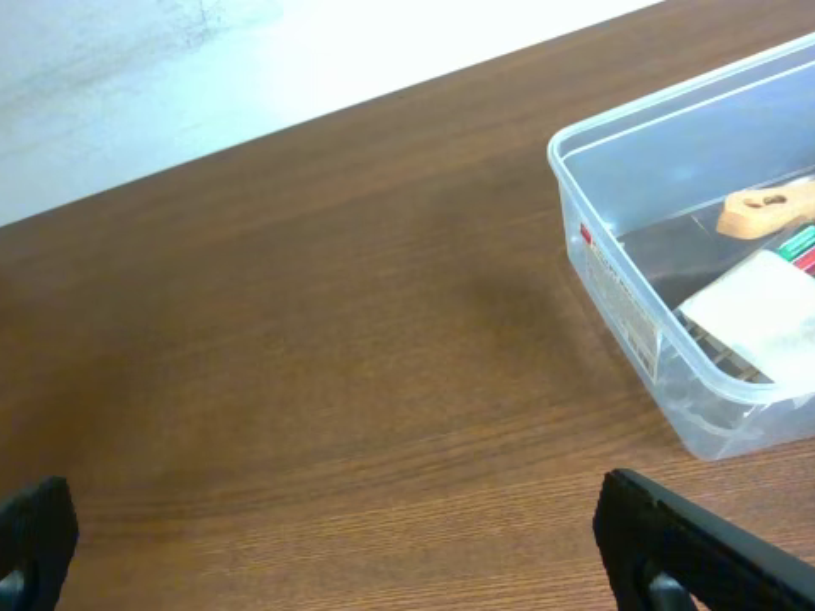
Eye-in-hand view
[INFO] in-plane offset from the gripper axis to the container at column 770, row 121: 0.261 m to the right / 0.028 m up.
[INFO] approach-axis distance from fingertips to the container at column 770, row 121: 0.276 m.
